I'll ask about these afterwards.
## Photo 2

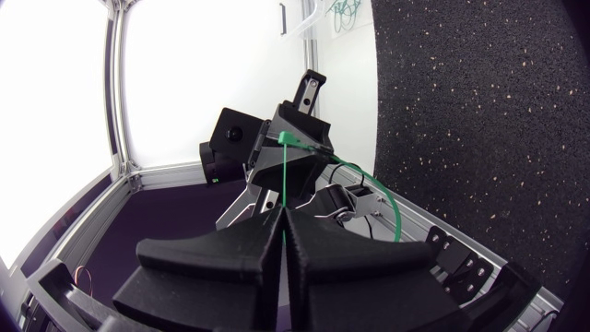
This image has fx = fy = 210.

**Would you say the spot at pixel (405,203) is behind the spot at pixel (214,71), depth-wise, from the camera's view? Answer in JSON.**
{"answer": false}

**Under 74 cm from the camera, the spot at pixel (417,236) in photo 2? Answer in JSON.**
{"answer": true}

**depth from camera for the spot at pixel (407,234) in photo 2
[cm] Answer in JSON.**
{"answer_cm": 36.9}

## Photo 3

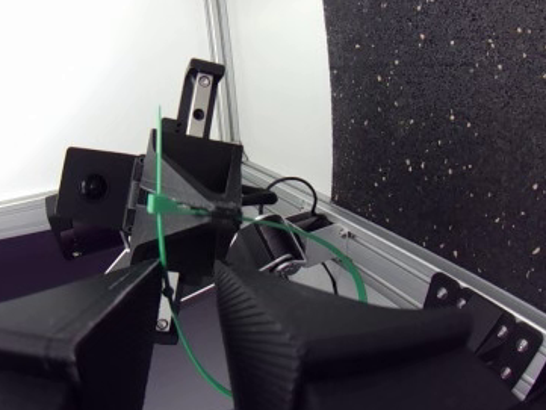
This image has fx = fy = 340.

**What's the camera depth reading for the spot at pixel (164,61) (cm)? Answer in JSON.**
{"answer_cm": 69.1}

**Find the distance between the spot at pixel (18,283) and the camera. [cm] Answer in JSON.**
{"answer_cm": 192.2}

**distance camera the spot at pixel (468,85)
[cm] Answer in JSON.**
{"answer_cm": 29.3}

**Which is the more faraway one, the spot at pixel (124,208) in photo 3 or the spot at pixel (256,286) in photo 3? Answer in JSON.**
{"answer": "spot at pixel (124,208) in photo 3"}

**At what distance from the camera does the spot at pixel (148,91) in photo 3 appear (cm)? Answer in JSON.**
{"answer_cm": 69.6}

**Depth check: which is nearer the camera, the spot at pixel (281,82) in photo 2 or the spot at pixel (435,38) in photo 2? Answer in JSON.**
{"answer": "spot at pixel (435,38) in photo 2"}

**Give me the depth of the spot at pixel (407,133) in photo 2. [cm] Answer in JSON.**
{"answer_cm": 37.7}

